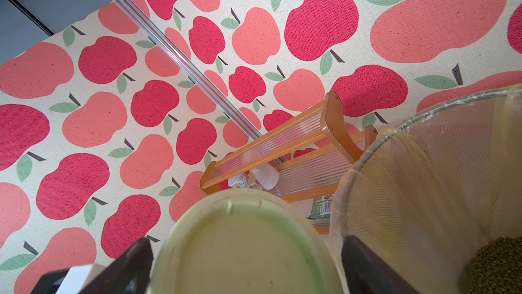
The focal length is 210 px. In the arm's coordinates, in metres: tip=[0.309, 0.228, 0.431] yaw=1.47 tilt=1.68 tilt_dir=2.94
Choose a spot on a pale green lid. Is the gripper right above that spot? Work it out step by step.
Pale green lid: pixel (245, 266)
Where the gripper would land: (245, 249)
Offset right in the image ≈ -0.002 m
Offset up in the image ≈ -0.005 m
Image right, in the arm's axes = (cos(yaw), sin(yaw)) = (cos(1.47), sin(1.47)) = (0.101, 0.995)
Image up, in the arm's axes = (-sin(yaw), cos(yaw)) = (-0.995, 0.101)
Move = offset right × image right + offset up × image up = -0.002 × (0.101, 0.995) + (-0.005) × (-0.995, 0.101) = (0.005, -0.002) m
Target = tip + move = (0.309, 0.228) + (0.005, -0.002) = (0.314, 0.226) m
Distance to move = √(0.005² + (-0.002)²) = 0.005 m
Lined up (within 0.02 m)? 0.005 < 0.02, so yes
